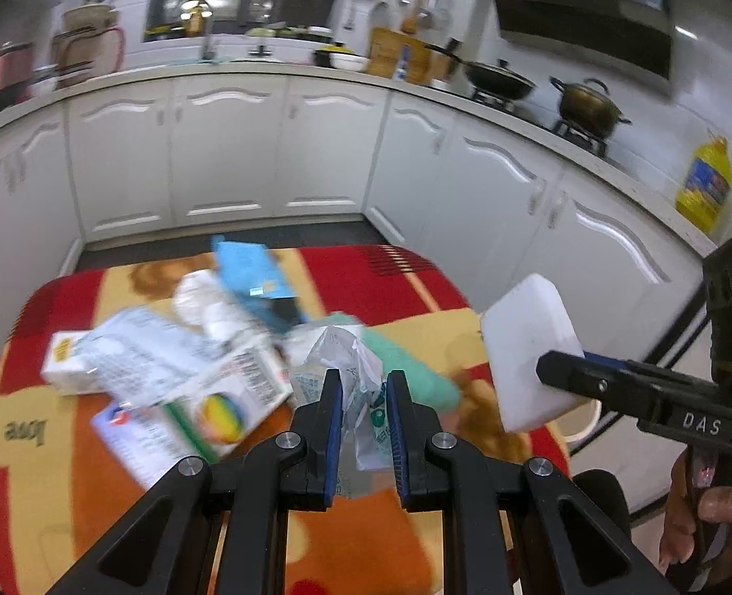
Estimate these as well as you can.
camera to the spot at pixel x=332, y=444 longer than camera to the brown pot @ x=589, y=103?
no
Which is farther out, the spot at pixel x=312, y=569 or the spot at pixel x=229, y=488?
the spot at pixel x=312, y=569
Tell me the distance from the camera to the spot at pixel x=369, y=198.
154.8 cm
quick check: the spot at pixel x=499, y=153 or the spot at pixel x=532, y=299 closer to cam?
the spot at pixel x=532, y=299
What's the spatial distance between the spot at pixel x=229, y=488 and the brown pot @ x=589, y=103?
116.5 cm
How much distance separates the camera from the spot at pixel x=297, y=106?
110.9 cm
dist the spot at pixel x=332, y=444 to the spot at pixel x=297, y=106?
134.2 cm
